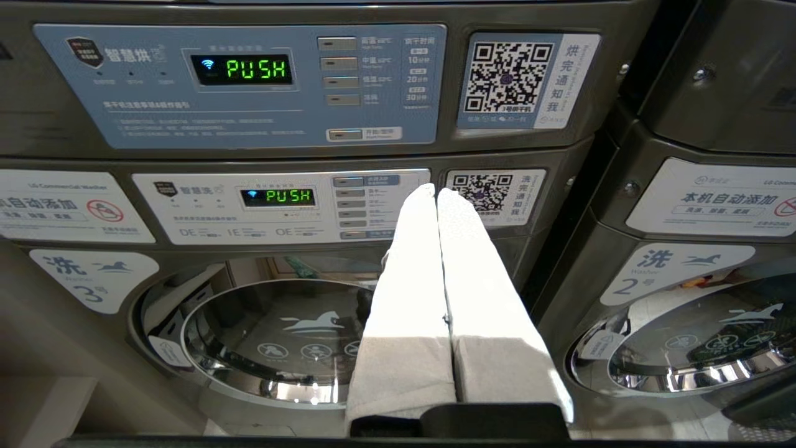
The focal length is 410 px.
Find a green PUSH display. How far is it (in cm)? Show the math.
Location: (289, 196)
Edge pixels: (242, 198), (315, 197)
Size in pixels = √((315 − 242)² + (198 − 197)²) = 73 px
Real size ≈ 7.1 cm
Distance = focal length × real size / size in pixels = 410 × 7.1 / 73 = 39.9 cm
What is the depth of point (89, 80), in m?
0.305
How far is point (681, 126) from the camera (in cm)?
39.0
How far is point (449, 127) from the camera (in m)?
0.358
